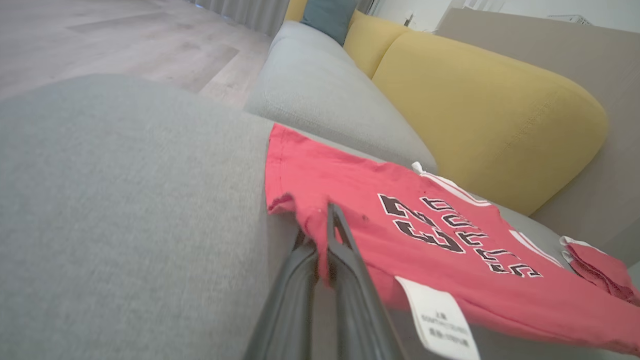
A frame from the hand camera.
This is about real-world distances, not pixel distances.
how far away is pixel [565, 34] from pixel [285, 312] Just about 51.7 inches.
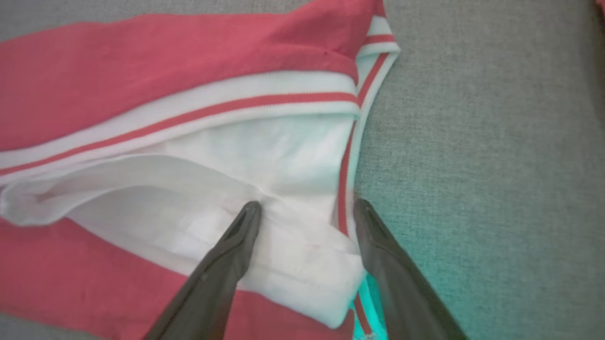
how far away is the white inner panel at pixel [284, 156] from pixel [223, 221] Just about 1.5 inches.
